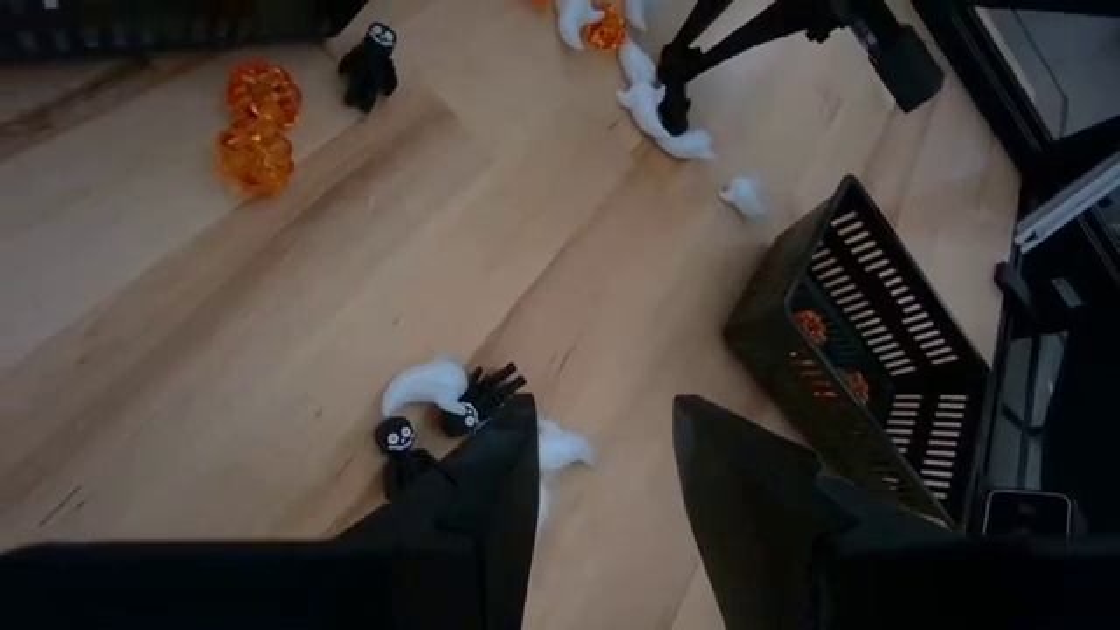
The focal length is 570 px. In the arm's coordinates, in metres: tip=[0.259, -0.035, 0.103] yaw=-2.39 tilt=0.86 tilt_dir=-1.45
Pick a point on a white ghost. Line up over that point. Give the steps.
White ghost: at (429, 380)
Spot straight below the gripper: (415, 458)
Gap right in the image ~ 0.000 m
Gap up in the image ~ 0.026 m
Image right, in the arm's axes = (cos(yaw), sin(yaw)) = (cos(-2.39), sin(-2.39)) = (-0.731, -0.683)
Image up, in the arm's axes = (-sin(yaw), cos(yaw)) = (0.683, -0.731)
Move = gap right * image right + gap up * image up = 0.000 * (-0.731, -0.683) + 0.026 * (0.683, -0.731) = (0.018, -0.019) m
Target = tip + move = (0.259, -0.035) + (0.018, -0.019) = (0.277, -0.054) m
Distance to move = sqrt(0.018**2 + (-0.019)**2) = 0.026 m
Lined up before moving (within 0.02 m)? 0.026 >= 0.02, so no
